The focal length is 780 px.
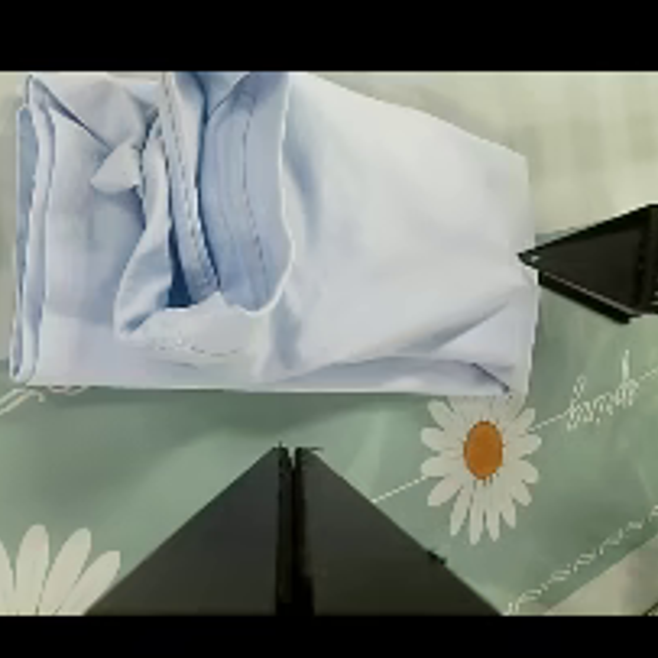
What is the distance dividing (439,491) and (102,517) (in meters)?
0.220

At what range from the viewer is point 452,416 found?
500 millimetres

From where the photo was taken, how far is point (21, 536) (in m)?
0.330

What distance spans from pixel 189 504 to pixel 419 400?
0.546 ft

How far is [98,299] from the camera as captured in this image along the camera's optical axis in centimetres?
35.2

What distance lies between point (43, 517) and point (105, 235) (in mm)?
130

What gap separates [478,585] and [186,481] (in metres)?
0.230

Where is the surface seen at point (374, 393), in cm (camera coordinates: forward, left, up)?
(46.0, -2.7, -3.8)

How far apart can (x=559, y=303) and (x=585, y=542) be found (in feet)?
0.587

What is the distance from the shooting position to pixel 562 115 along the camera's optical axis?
589 millimetres

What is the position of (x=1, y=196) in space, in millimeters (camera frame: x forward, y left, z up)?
(337, 143, 58)

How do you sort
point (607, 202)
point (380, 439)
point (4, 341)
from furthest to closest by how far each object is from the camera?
point (607, 202)
point (380, 439)
point (4, 341)

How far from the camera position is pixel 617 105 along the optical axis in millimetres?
634

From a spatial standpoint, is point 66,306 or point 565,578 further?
point 565,578

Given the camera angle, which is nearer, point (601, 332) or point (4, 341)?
point (4, 341)

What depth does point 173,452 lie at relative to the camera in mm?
378

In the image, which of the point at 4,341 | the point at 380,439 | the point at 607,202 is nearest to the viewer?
the point at 4,341

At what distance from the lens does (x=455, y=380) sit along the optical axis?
48.0 cm

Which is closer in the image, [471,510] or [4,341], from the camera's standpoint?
[4,341]

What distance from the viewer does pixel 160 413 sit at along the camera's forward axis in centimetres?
37.5

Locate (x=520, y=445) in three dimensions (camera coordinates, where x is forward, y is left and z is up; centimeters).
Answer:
(53.9, -13.2, -8.1)

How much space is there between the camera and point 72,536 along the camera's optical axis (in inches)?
13.55

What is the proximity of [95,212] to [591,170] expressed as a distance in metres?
0.405
